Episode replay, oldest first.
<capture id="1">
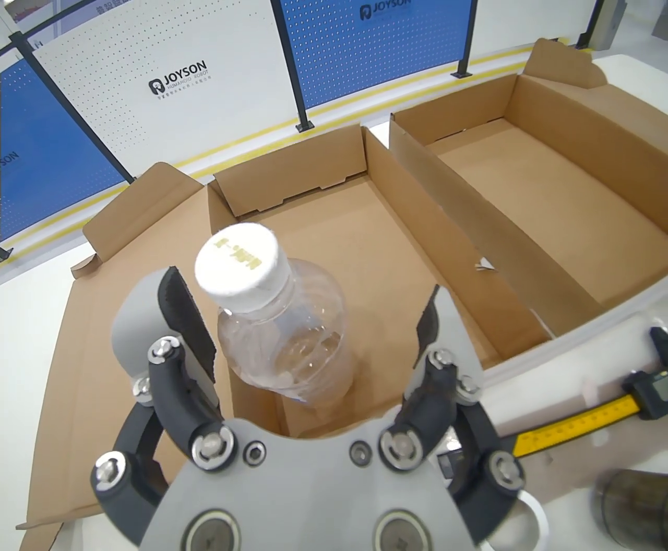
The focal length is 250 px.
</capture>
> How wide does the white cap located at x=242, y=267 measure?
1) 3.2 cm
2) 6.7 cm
1) 3.2 cm
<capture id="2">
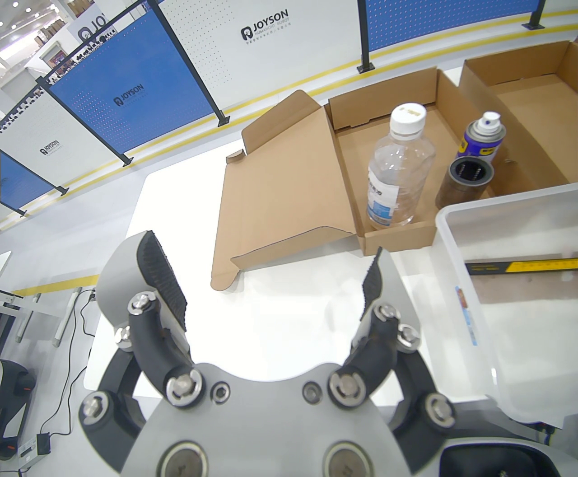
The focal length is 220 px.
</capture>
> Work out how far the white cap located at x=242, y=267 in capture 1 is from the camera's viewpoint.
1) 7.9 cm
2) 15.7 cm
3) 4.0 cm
1) 7.9 cm
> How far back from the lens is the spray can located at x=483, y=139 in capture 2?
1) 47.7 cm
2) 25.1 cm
2) 25.1 cm
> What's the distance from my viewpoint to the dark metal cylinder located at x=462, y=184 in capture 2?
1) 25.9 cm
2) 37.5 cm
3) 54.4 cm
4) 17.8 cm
1) 25.9 cm
